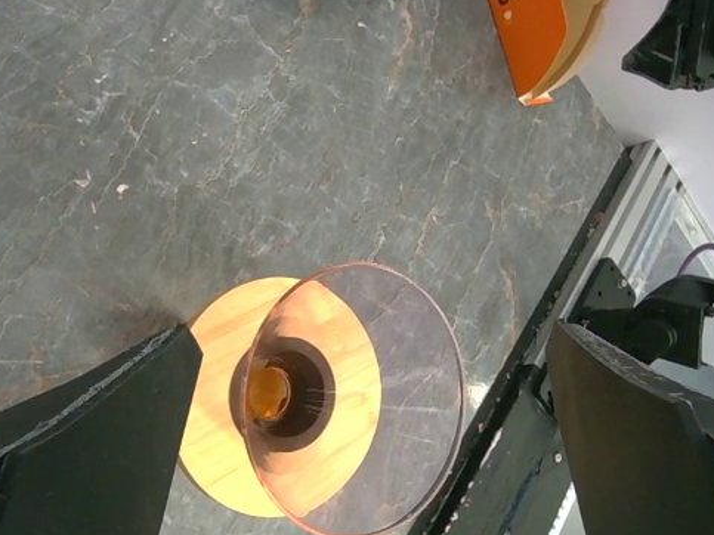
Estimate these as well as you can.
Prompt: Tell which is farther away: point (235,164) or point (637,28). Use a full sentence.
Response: Seen from the camera, of point (235,164) and point (637,28) the further one is point (637,28).

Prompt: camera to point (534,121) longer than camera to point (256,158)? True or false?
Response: True.

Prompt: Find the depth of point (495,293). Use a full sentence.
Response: From the viewpoint of this photo, point (495,293) is 0.624 m away.

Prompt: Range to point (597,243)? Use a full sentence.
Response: Point (597,243) lies at roughly 0.721 m from the camera.

